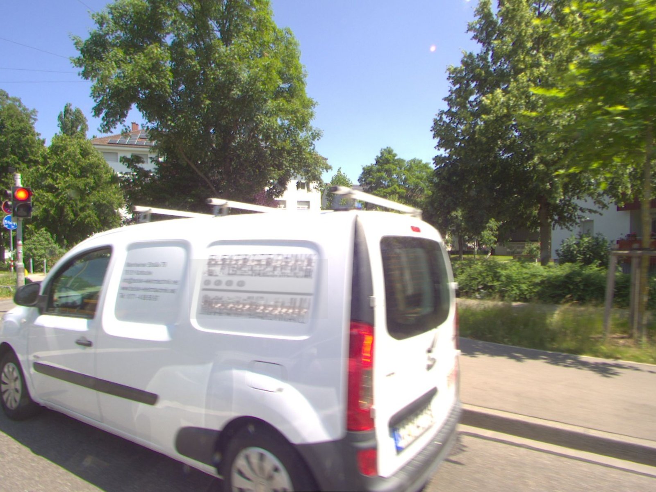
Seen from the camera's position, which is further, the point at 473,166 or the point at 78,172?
the point at 78,172

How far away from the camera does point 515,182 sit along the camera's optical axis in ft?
47.2

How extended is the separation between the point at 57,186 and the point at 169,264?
34833 mm

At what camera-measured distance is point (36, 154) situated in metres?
35.2

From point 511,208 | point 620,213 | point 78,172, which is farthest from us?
point 78,172

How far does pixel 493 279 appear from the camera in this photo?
10299 mm

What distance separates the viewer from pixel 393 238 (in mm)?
2178

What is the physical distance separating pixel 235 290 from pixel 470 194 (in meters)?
14.1

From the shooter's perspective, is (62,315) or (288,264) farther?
(62,315)

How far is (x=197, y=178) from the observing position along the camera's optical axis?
56.5ft

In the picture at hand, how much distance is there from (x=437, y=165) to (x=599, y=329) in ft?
31.1

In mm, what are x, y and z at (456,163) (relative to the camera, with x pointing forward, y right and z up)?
(14533, 4592, 2821)

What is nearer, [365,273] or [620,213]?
[365,273]

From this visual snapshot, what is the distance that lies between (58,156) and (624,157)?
35.2 metres

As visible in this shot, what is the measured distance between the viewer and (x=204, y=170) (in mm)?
17300

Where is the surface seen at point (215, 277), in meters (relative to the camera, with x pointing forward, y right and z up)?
(2.38, -0.67, -0.18)

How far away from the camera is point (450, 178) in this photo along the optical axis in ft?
47.3

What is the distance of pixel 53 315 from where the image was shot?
326cm

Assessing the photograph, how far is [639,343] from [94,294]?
6.70 meters

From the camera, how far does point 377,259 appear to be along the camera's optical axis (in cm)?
195

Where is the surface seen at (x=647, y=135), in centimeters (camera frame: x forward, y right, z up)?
(571, 444, 147)

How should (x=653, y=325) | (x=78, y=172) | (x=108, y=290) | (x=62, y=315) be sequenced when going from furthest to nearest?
1. (x=78, y=172)
2. (x=653, y=325)
3. (x=62, y=315)
4. (x=108, y=290)

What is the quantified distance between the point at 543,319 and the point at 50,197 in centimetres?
3238
